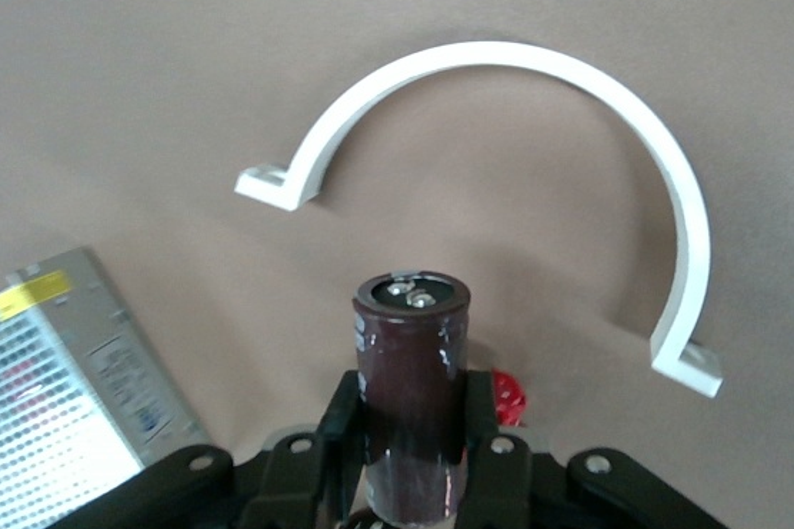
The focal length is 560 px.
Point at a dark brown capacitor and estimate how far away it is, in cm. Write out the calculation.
Position in the image: (413, 401)
Edges: (362, 399), (464, 399)
Size in the image = 464 - 362 = 102 px
Real size ≈ 2.7 cm
Distance = focal length × real size / size in the image = 560 × 2.7 / 102 = 14.8 cm
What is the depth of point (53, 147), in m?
0.26
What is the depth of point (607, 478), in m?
0.10
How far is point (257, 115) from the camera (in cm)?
23.4
